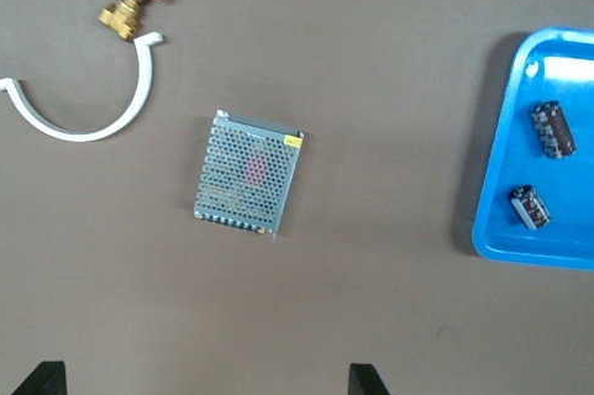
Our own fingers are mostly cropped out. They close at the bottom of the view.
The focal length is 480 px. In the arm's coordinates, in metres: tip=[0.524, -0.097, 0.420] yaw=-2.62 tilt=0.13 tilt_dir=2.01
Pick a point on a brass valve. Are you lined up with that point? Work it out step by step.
Brass valve: at (122, 15)
Where the gripper would land: (231, 189)
Offset right in the picture ≈ -0.113 m
Offset up in the picture ≈ 0.189 m
Picture right, in the arm's axes = (cos(yaw), sin(yaw)) = (cos(-2.62), sin(-2.62)) = (-0.867, -0.498)
Picture up, in the arm's axes = (-sin(yaw), cos(yaw)) = (0.498, -0.867)
Move = offset right * picture right + offset up * picture up = -0.113 * (-0.867, -0.498) + 0.189 * (0.498, -0.867) = (0.192, -0.108) m
New position = tip + move = (0.524, -0.097) + (0.192, -0.108) = (0.716, -0.205) m
Length of the move = sqrt(0.192^2 + (-0.108)^2) = 0.220 m
Lined up (within 0.02 m)? 0.220 >= 0.02, so no
